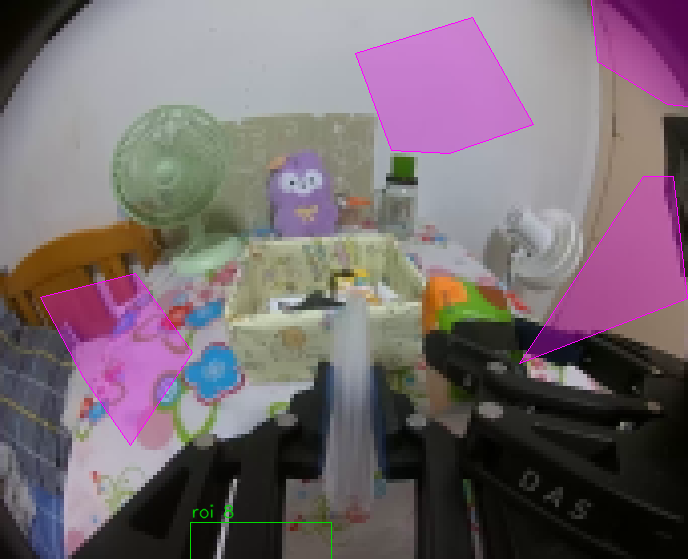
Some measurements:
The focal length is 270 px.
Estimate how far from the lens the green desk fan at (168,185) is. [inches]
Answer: 12.3 in
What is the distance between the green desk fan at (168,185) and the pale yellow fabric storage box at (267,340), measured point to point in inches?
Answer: 12.3 in
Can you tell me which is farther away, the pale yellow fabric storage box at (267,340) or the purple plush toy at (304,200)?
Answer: the purple plush toy
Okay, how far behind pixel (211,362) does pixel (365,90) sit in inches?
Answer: 7.3 in
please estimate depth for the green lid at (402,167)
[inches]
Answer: 19.4 in
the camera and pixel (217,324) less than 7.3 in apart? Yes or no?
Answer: no
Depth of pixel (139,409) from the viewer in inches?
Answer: 8.6 in
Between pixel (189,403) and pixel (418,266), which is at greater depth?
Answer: pixel (418,266)
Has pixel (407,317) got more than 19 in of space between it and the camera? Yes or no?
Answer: no
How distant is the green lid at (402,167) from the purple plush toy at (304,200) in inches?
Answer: 8.6 in
